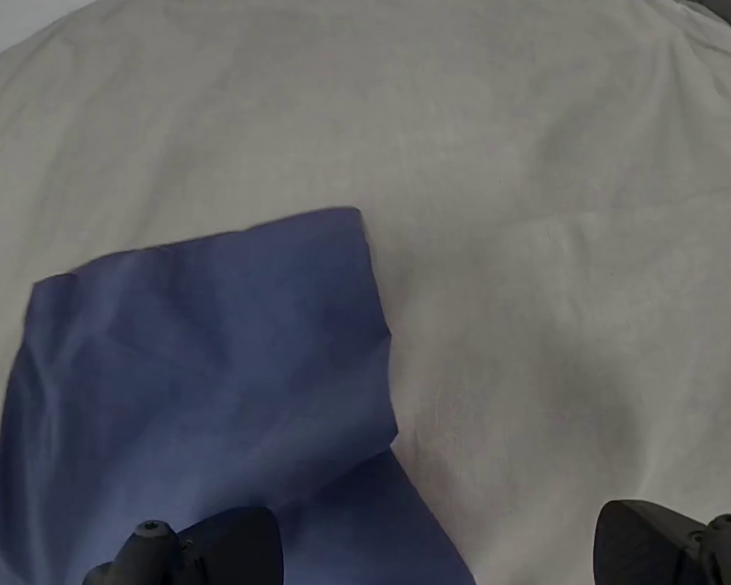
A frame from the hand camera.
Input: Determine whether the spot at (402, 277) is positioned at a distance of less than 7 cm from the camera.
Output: nope
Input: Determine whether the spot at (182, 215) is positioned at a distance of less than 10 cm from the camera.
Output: nope
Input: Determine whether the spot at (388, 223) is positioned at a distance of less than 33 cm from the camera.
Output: yep
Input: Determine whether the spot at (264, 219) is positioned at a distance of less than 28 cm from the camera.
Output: yep
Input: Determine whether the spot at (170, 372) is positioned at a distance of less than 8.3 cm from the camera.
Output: nope
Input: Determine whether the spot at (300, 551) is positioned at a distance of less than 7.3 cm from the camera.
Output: nope
